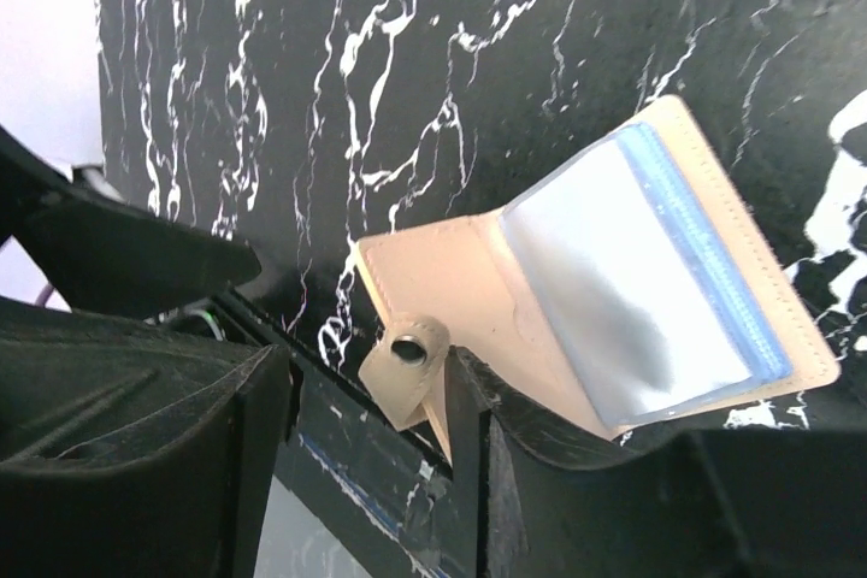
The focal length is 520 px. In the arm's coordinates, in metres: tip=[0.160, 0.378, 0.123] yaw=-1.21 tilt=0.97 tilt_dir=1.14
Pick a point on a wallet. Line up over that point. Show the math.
Wallet: pixel (612, 289)
Where the gripper would land: (436, 331)
Offset right in the picture: about 0.034 m
Offset up in the picture: about 0.010 m
Picture right, in the arm's axes = (cos(yaw), sin(yaw)) = (cos(-1.21), sin(-1.21)) = (0.353, -0.936)
Picture up, in the arm's axes = (-sin(yaw), cos(yaw)) = (0.936, 0.353)
Move = offset right * picture right + offset up * picture up = 0.034 * (0.353, -0.936) + 0.010 * (0.936, 0.353) = (0.021, -0.028) m
New position = tip + move = (0.160, 0.378) + (0.021, -0.028) = (0.181, 0.350) m
Length of the move = sqrt(0.021^2 + (-0.028)^2) = 0.035 m
Lined up before moving (within 0.02 m)? 0.035 >= 0.02, so no
